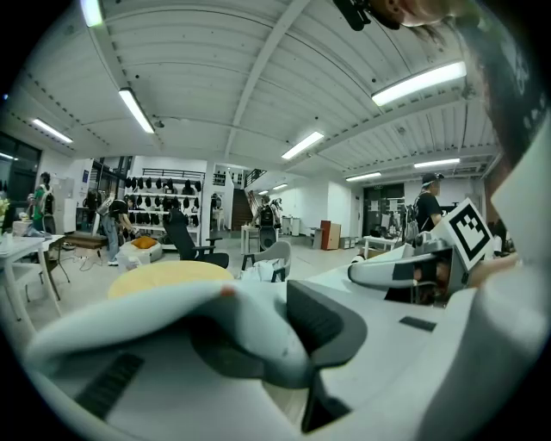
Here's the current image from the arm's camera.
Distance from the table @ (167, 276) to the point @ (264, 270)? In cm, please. 76
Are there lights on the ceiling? Yes, several long ones.
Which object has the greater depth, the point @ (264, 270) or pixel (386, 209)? pixel (386, 209)
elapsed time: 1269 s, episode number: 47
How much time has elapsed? The elapsed time is 1269 s.
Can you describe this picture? A fisheye view of a bright indoor workspace with tables, chairs, a rack of dark items along the back and several people standing around.
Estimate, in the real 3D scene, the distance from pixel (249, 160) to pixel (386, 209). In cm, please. 553
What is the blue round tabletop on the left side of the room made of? The round tabletop is yellowish, not blue; its material isn't clear.
